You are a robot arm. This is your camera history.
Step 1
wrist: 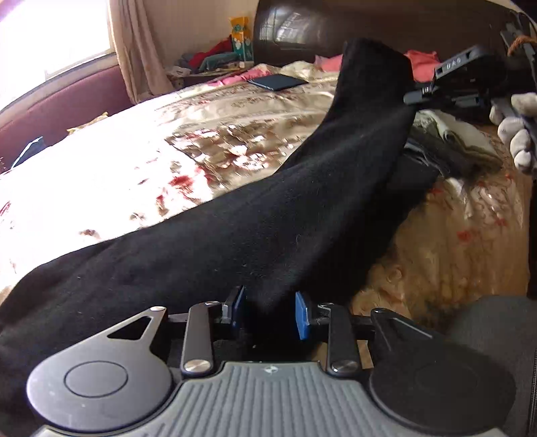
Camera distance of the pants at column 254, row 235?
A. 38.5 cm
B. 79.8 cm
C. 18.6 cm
C
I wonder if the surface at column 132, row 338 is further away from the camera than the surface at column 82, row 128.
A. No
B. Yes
A
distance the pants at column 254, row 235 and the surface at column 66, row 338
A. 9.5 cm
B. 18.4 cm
B
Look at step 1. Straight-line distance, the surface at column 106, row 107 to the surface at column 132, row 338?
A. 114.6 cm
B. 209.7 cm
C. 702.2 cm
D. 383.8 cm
B
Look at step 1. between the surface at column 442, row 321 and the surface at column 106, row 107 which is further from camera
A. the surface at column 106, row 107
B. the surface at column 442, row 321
A
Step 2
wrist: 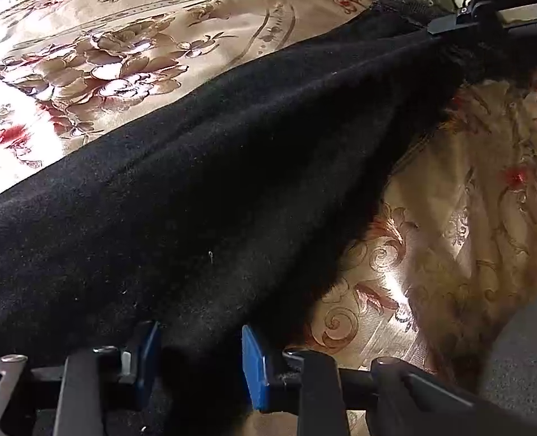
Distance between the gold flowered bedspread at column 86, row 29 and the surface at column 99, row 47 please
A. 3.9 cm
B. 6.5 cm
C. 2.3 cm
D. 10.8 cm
D
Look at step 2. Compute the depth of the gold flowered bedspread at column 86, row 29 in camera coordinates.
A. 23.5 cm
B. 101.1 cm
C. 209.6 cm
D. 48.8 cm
D
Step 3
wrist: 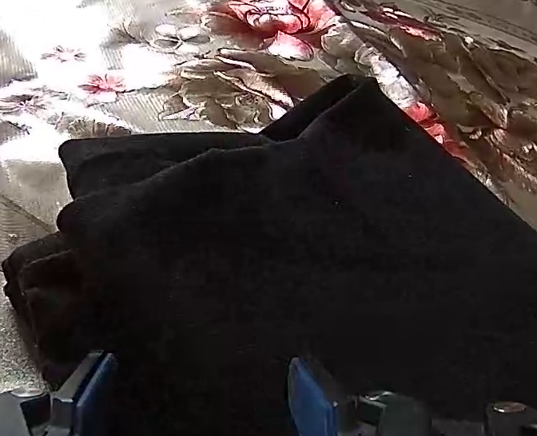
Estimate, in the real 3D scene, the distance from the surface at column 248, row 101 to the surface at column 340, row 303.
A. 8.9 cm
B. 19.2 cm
B
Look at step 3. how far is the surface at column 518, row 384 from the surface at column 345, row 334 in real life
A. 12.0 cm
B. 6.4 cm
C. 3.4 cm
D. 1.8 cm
B
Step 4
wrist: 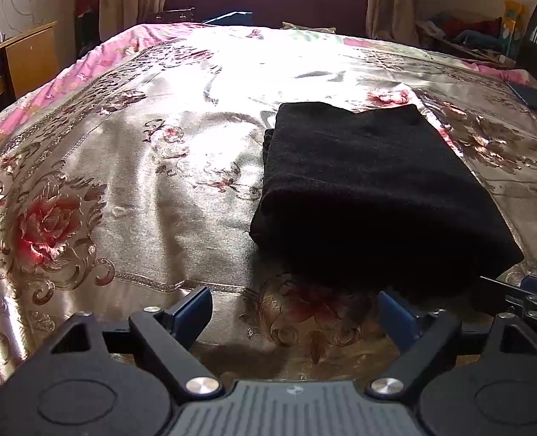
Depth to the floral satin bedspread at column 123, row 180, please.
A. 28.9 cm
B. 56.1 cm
A
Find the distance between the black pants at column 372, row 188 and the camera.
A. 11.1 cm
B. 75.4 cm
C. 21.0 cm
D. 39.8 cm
C
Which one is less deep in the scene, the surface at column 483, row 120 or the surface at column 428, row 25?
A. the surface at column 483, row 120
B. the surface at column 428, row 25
A
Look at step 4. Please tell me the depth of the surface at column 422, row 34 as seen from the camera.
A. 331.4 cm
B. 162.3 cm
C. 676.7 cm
B
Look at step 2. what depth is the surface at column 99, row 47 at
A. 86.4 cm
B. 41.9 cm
B
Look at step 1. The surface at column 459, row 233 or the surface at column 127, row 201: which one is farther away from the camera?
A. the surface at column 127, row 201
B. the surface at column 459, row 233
A
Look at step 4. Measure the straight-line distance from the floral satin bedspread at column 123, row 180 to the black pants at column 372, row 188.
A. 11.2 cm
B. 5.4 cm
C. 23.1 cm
C
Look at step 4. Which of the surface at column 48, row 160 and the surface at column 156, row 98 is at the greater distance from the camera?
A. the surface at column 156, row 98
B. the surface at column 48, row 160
A
